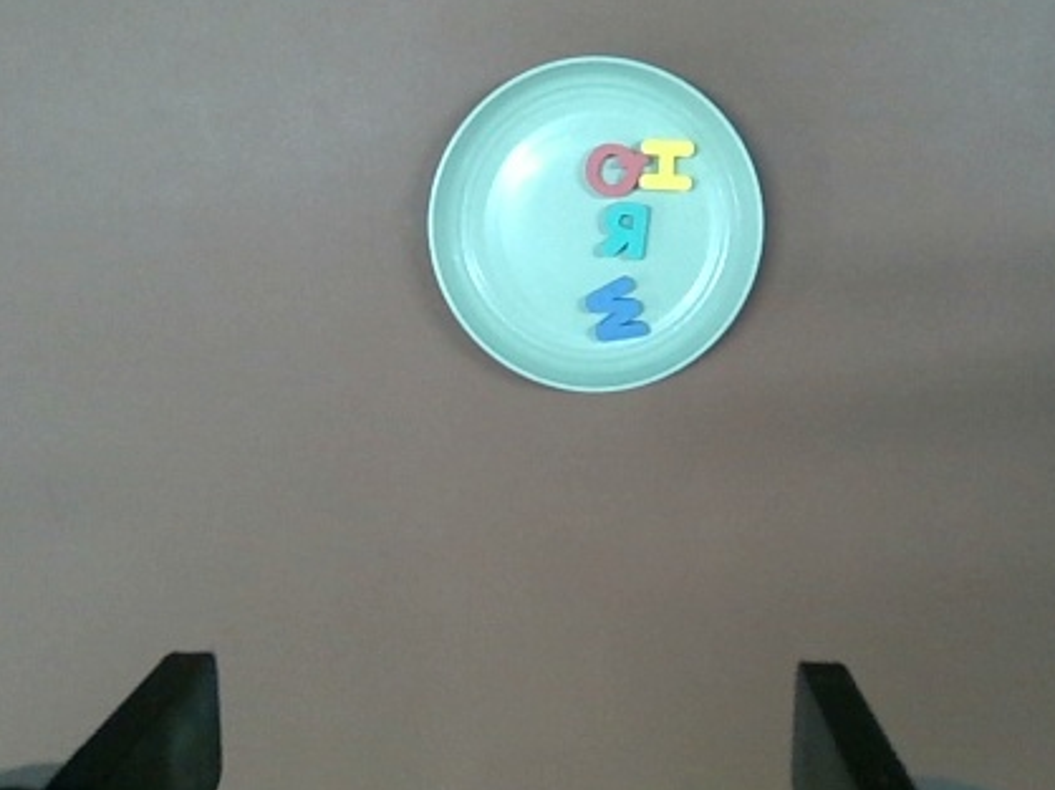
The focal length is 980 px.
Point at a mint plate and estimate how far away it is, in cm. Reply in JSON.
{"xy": [513, 268], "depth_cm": 60.7}
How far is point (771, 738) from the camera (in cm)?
66.5
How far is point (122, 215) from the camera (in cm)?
61.1
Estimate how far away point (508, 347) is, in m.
0.605
